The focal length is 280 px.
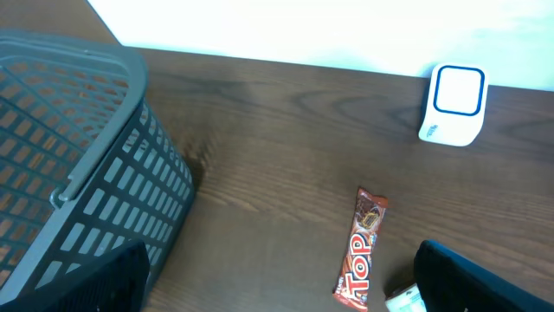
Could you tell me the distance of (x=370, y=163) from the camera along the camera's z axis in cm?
51.2

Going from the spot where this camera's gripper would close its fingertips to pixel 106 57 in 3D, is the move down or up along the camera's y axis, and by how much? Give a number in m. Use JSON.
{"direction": "up", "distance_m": 0.146}

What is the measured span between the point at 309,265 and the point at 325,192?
0.125 meters

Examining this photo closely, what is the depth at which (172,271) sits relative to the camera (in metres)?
0.472

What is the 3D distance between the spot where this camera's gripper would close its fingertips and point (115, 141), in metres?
0.234

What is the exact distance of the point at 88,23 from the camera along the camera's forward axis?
2.240 ft

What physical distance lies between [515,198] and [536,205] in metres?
0.029

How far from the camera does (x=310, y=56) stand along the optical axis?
24.50 inches

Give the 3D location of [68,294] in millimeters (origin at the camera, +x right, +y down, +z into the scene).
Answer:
(-48, 31, 63)

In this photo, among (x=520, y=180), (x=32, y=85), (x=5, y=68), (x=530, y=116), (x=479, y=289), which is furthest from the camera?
(x=530, y=116)

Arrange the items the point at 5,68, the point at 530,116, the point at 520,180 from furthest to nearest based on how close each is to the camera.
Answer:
the point at 530,116
the point at 520,180
the point at 5,68

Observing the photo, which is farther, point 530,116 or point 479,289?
point 530,116

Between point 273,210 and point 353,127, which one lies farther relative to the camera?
point 353,127

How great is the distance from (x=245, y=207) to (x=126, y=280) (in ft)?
1.386

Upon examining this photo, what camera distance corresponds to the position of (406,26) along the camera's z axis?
1.642 ft

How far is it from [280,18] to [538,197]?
1.805 feet

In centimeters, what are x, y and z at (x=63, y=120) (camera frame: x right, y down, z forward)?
(-37.2, -6.1, 48.0)

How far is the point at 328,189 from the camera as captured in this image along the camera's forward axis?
0.500 metres

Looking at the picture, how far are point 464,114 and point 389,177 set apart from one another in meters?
0.157

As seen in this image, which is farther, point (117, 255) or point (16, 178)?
point (16, 178)

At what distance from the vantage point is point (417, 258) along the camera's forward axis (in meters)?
0.096

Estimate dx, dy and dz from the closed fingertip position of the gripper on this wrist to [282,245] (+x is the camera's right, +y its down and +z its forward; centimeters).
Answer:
(0.7, 11.4, 37.2)

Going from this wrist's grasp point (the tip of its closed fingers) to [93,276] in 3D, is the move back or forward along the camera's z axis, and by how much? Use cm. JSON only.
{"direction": "back", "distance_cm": 2.4}

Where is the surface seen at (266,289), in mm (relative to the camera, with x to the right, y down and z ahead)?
(-20, 208, 440)

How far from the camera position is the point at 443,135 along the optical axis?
49.1cm

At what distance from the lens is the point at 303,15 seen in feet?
1.765

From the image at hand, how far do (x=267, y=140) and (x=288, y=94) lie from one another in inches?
4.80
